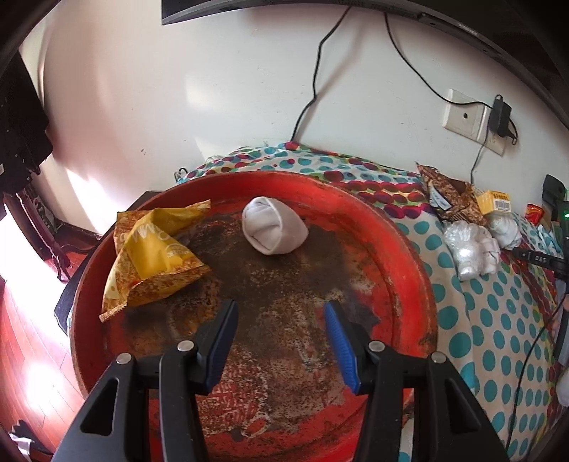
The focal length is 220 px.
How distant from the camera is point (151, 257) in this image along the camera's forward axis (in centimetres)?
15.0

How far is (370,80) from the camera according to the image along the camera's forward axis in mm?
280

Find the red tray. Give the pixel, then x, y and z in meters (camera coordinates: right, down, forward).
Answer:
(409, 256), at (0.117, 0.010, 0.174)

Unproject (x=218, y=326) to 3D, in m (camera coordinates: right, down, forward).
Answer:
(-0.026, 0.034, 0.086)

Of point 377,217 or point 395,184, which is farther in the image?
point 395,184

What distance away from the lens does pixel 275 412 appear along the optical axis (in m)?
0.121

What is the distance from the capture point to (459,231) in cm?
19.4

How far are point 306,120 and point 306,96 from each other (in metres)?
0.049

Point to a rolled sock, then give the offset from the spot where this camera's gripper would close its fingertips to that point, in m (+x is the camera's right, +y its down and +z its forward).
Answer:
(274, 231), offset (-0.006, -0.048, 0.071)

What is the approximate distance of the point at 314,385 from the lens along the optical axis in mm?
135

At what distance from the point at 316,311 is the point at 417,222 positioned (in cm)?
20.0

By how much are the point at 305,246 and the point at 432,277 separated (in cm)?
15.0

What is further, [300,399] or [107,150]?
[107,150]

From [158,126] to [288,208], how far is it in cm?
48.3

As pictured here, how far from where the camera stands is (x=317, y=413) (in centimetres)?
11.9

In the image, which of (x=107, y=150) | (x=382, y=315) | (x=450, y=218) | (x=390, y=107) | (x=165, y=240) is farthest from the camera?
(x=107, y=150)

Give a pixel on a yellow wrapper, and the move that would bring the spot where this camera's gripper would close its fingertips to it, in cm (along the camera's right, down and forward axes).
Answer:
[157, 249], offset (-9.5, -3.2, 1.8)

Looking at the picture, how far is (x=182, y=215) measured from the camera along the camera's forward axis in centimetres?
19.0

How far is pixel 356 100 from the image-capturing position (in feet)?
1.032

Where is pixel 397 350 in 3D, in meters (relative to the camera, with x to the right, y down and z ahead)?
(0.096, 0.086, 0.146)
